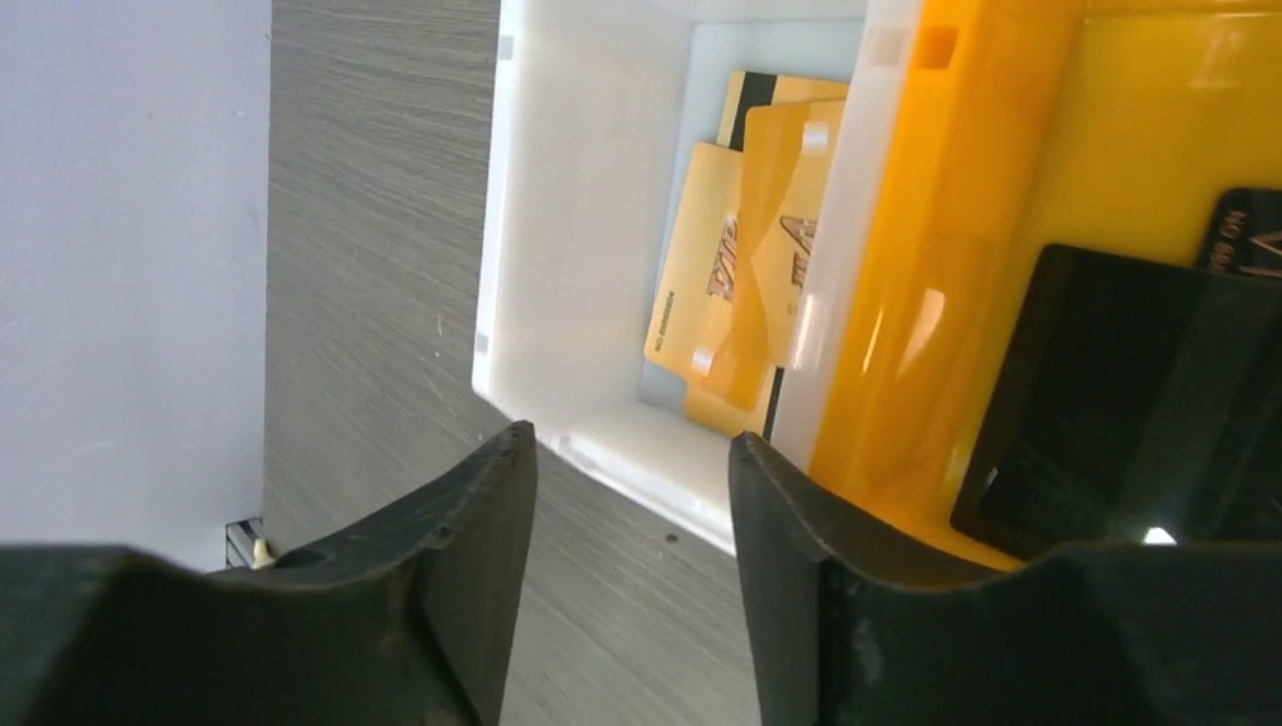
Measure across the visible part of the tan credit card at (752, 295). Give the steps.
Actual size ≈ 10.4 cm
Edges: (726, 401), (799, 104)
Size in pixels = √((799 - 726)² + (401 - 104)²) = 306 px
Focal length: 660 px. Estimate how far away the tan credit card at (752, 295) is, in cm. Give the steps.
Distance from the camera = focal length × actual size / size in pixels = 660 × 10.4 / 306 = 22.4 cm
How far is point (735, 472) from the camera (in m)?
0.13
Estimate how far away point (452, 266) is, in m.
0.35
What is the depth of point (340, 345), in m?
0.45
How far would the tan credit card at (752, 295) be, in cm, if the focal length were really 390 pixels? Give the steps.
Distance from the camera = focal length × actual size / size in pixels = 390 × 10.4 / 306 = 13.3 cm
